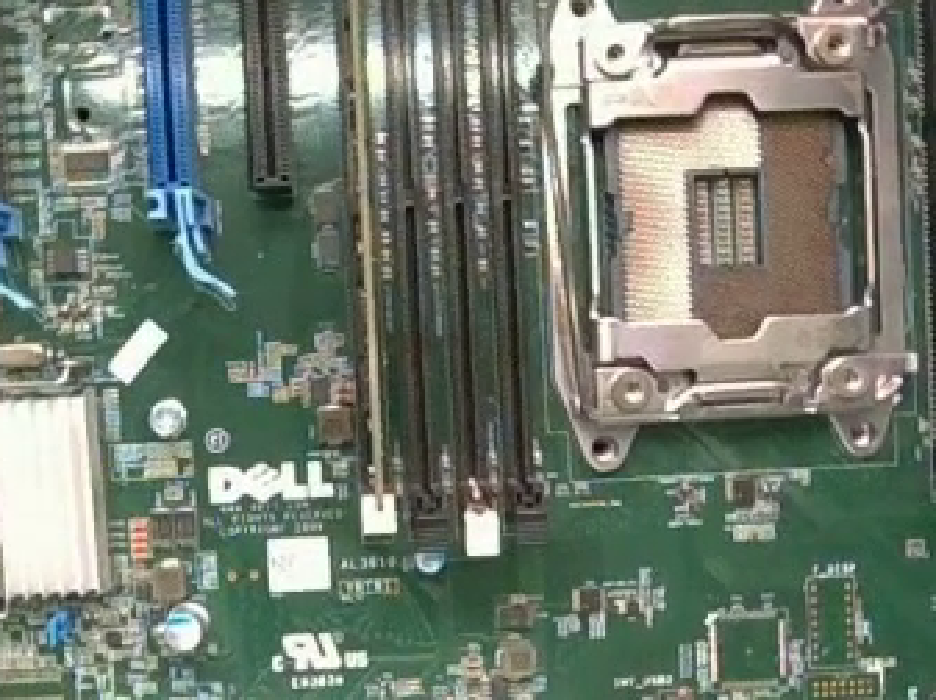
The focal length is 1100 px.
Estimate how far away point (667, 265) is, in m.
0.231
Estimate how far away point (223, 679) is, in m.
0.236
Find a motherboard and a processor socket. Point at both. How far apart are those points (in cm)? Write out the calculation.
Motherboard: at (440, 284), depth ≈ 23.2 cm
Processor socket: at (723, 145), depth ≈ 23.0 cm
Offset across the image ≈ 6.7 cm
Depth offset = 23.2 − 23.0 = 0.2 cm
Straight-line distance = √(offset across the image² + depth offset²) = √(6.7² + 0.2²) = 6.7 cm
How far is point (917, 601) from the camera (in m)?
0.238
